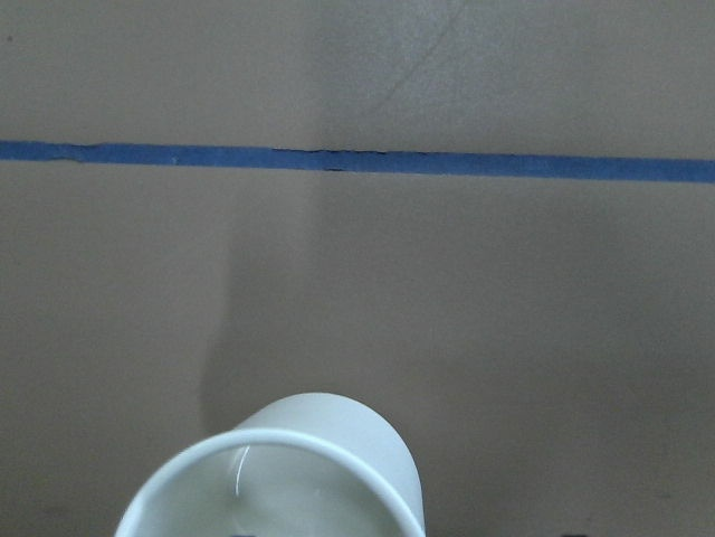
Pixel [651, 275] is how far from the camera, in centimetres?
About 22.1 centimetres from the camera.
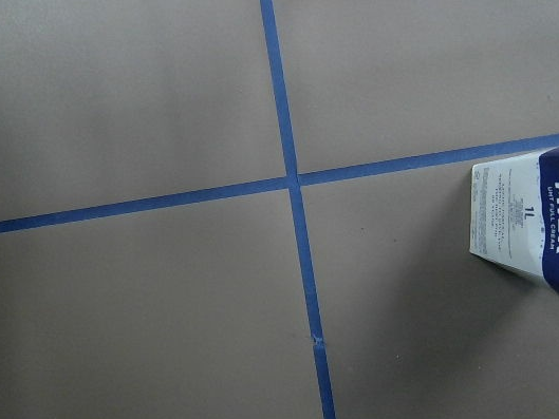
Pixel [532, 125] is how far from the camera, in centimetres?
About 38.5 centimetres from the camera.
